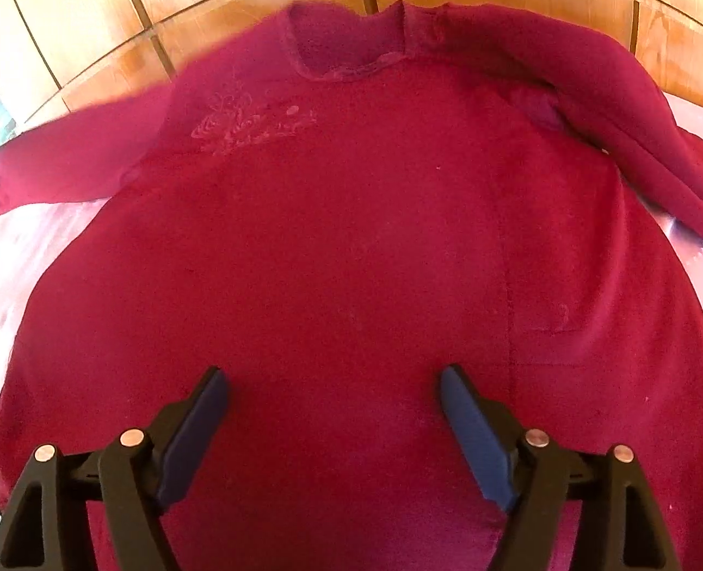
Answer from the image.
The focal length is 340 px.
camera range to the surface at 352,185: 186mm.
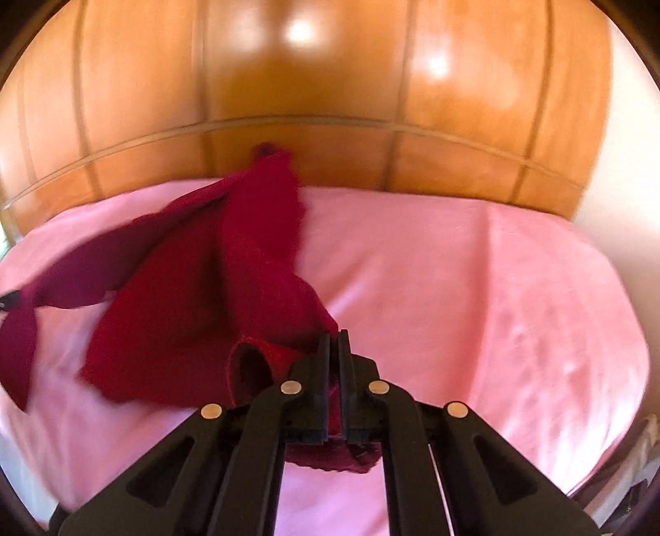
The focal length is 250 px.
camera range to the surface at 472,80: 388mm.
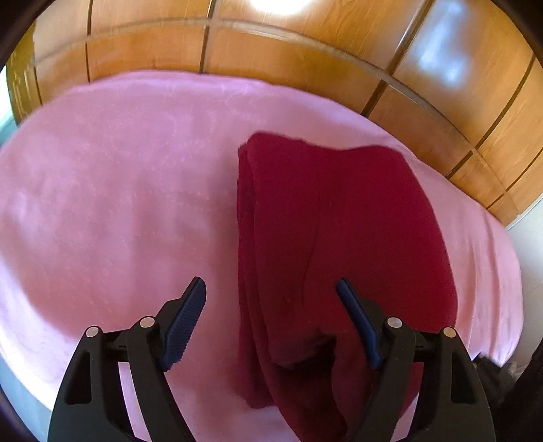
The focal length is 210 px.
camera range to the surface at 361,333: 73mm.
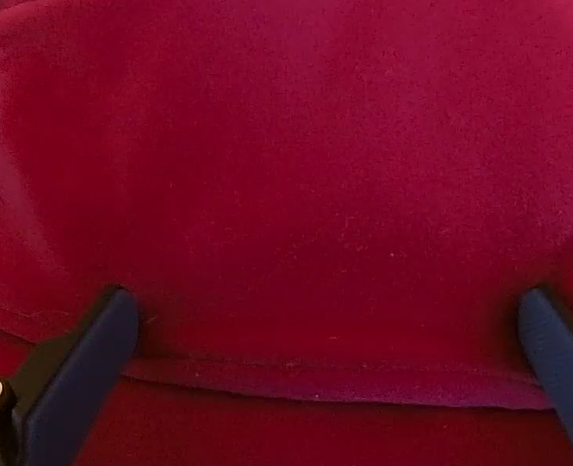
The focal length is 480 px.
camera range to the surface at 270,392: 110mm.
